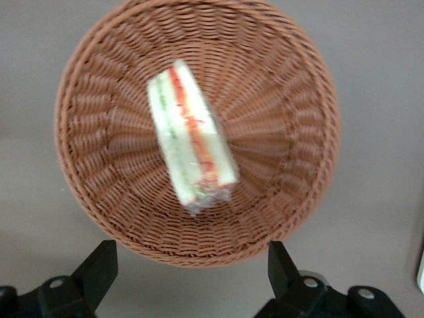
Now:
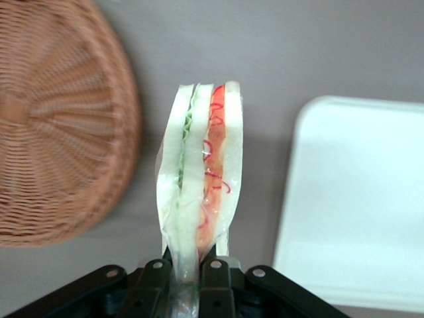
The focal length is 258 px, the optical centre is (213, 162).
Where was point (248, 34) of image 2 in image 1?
[414, 57]
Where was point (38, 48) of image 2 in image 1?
[228, 80]
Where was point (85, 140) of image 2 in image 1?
[260, 161]
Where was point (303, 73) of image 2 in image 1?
out of view
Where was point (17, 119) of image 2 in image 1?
hidden
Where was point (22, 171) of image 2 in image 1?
hidden
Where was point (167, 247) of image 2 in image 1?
on the gripper
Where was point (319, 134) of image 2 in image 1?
out of view
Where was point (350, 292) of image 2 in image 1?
out of view
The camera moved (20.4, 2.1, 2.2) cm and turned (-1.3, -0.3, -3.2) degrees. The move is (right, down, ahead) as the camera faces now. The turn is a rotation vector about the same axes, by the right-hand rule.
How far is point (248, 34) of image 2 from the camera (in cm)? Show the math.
Match in image 1: (414, 57)
Lens distortion: small
Without the rotation = (414, 57) rotated by (1.3, 0.3, 3.2) degrees = (424, 61)
Parallax in x = 424 - 248 = 176 px
Pixels from centre = 424 - 213 = 211 px
Depth = (focal length · move right - pixels from centre · move ahead) / parallax = (258 · 20.4 - 211 · 2.2) / 176 = (5263.2 - 464.2) / 176 = 4799 / 176 = 27.3 cm
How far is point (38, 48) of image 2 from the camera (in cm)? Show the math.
Match in image 1: (228, 80)
Lens distortion: small
Without the rotation = (228, 80) rotated by (1.3, 0.3, 3.2) degrees = (234, 74)
Parallax in x = 234 - 38 = 196 px
Pixels from centre = 234 - 213 = 21 px
Depth = (focal length · move right - pixels from centre · move ahead) / parallax = (258 · 20.4 - 21 · 2.2) / 196 = (5263.2 - 46.2) / 196 = 5217 / 196 = 26.6 cm
